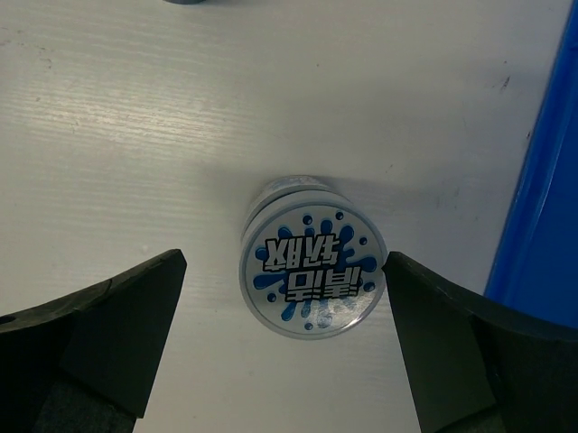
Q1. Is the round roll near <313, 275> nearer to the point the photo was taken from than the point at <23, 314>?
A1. No

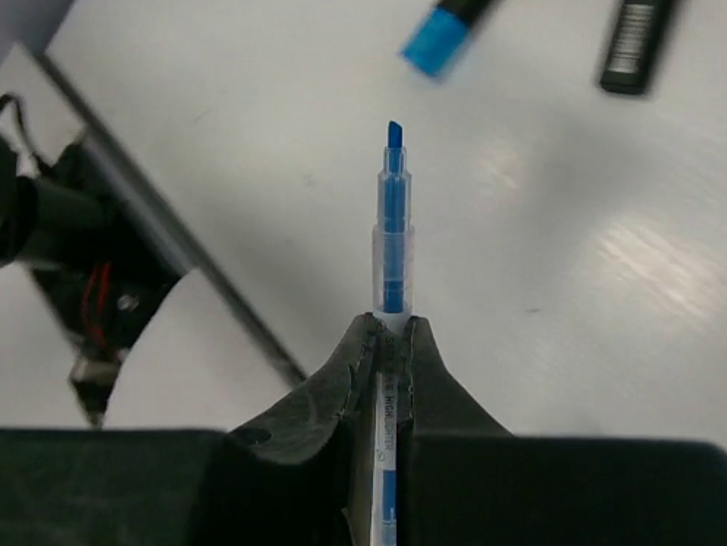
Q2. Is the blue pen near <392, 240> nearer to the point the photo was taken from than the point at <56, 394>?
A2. Yes

